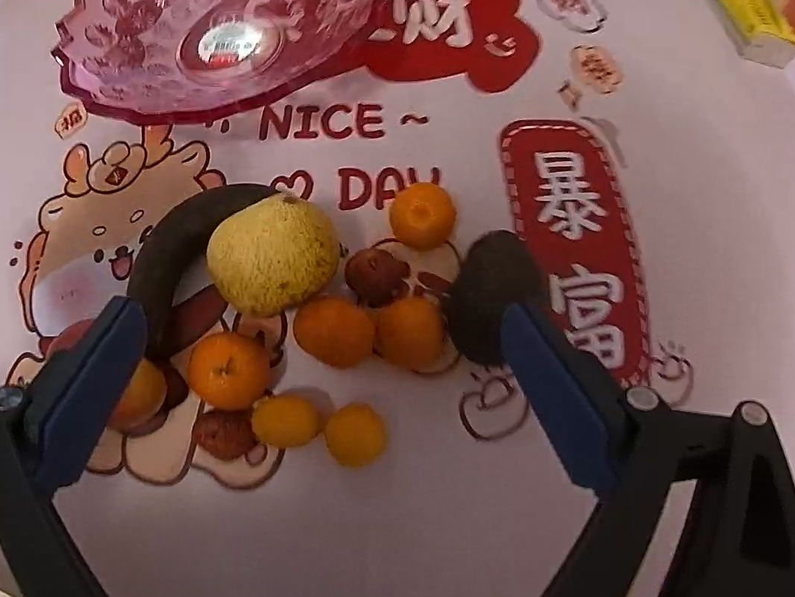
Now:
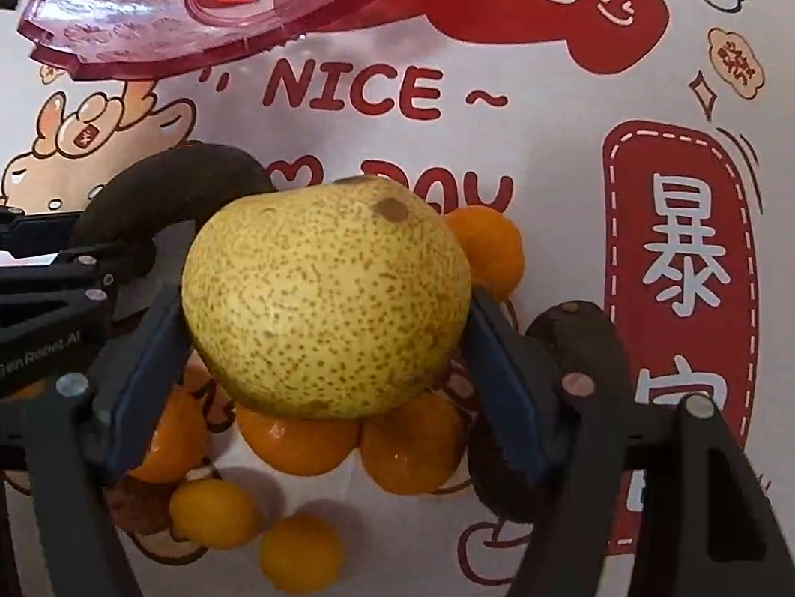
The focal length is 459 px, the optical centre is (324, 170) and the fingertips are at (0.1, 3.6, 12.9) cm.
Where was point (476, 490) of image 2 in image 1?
[463, 365]
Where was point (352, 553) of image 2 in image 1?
[391, 426]
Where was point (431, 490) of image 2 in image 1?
[431, 370]
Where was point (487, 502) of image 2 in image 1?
[471, 373]
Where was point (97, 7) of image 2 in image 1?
[115, 72]
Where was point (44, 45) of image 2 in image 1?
[94, 102]
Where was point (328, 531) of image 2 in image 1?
[370, 411]
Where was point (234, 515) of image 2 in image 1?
[304, 410]
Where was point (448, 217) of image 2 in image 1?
[400, 195]
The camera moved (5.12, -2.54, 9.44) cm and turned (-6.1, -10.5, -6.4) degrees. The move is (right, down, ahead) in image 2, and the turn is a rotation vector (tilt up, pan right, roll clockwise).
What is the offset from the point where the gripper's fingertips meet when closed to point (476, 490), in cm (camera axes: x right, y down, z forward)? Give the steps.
In image 1: (463, 365)
Lens distortion: too large to triangulate
Depth by eye ≈ 11.9 cm
Right of the camera ≈ 5.1 cm
Down from the camera ≈ 10.6 cm
From the fingertips = (right, down, depth) - fingertips = (5.1, 10.6, 11.9) - (0.1, 3.6, 12.9) = (5.0, 7.0, -1.0) cm
Between the fingers? no
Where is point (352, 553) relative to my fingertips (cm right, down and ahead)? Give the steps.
In image 1: (391, 426)
Lens distortion: too large to triangulate
Depth by eye ≈ 13.8 cm
Right of the camera ≈ 1.2 cm
Down from the camera ≈ 15.6 cm
From the fingertips = (right, down, depth) - fingertips = (1.2, 15.6, 13.8) - (0.1, 3.6, 12.9) = (1.1, 12.0, 0.9) cm
Between the fingers? no
